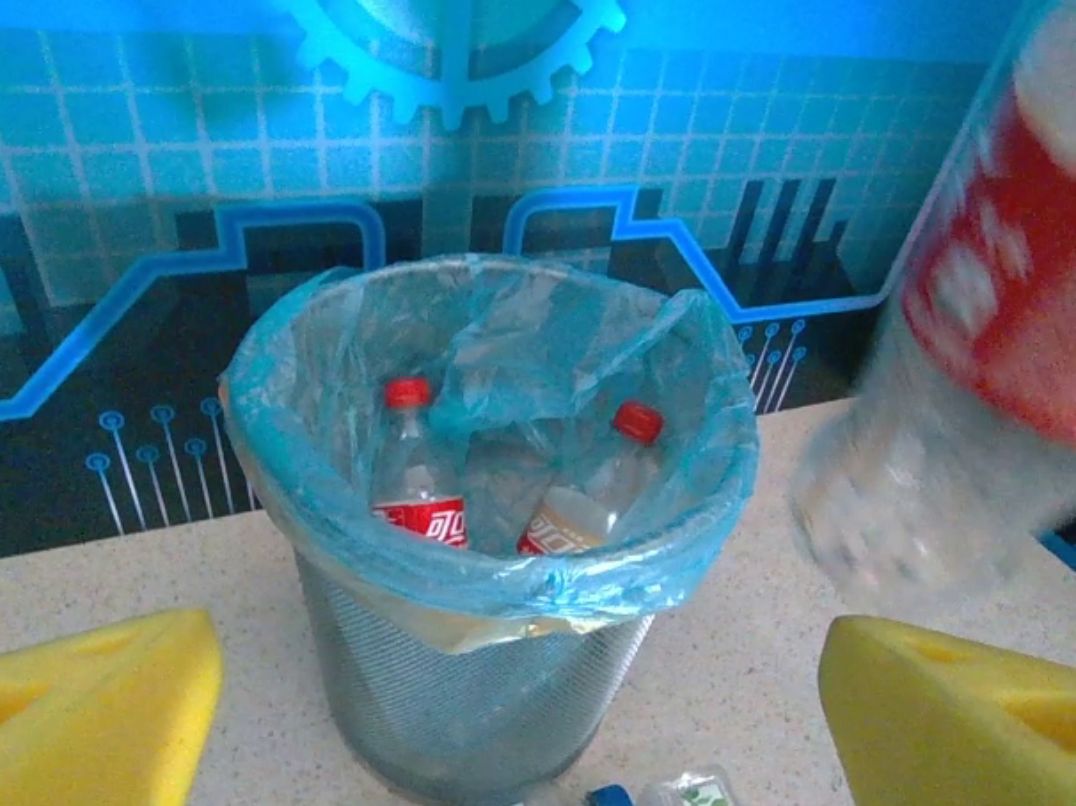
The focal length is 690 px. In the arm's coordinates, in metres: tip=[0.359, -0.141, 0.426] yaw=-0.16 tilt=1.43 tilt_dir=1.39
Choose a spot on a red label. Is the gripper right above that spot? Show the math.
Red label: at (439, 521)
Spot straight below the gripper: below the picture
Offset right in the picture ≈ -0.020 m
Offset up in the picture ≈ 0.264 m
Picture right, in the arm's axes = (cos(yaw), sin(yaw)) = (cos(-0.16), sin(-0.16)) = (0.987, -0.159)
Picture up, in the arm's axes = (-sin(yaw), cos(yaw)) = (0.159, 0.987)
Move = offset right × picture right + offset up × picture up = -0.020 × (0.987, -0.159) + 0.264 × (0.159, 0.987) = (0.022, 0.264) m
Goal = tip + move = (0.359, -0.141) + (0.022, 0.264) = (0.381, 0.123) m
Distance to move = √(0.022² + 0.264²) = 0.265 m
Lined up (within 0.02 m)? 0.265 ≥ 0.02, so no
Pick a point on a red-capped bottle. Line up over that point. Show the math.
Red-capped bottle: at (414, 494)
Spot straight below the gripper: below the picture
Offset right in the picture ≈ -0.039 m
Offset up in the picture ≈ 0.277 m
Picture right, in the arm's axes = (cos(yaw), sin(yaw)) = (cos(-0.16), sin(-0.16)) = (0.987, -0.159)
Picture up, in the arm's axes = (-sin(yaw), cos(yaw)) = (0.159, 0.987)
Move = offset right × picture right + offset up × picture up = -0.039 × (0.987, -0.159) + 0.277 × (0.159, 0.987) = (0.006, 0.280) m
Goal = tip + move = (0.359, -0.141) + (0.006, 0.280) = (0.365, 0.139) m
Distance to move = √(0.006² + 0.280²) = 0.280 m
Lined up to begin with (within 0.02 m)? 0.280 ≥ 0.02, so no
